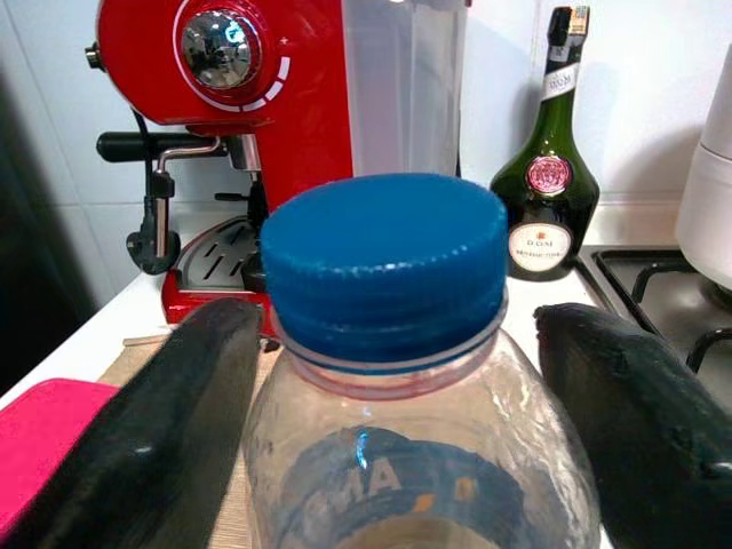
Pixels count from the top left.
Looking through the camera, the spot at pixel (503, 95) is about 471 millimeters away.
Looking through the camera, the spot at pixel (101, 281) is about 646 millimeters away.
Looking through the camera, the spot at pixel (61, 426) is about 227 millimeters away.
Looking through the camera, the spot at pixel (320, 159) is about 308 millimeters away.
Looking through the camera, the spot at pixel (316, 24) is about 268 millimeters away.
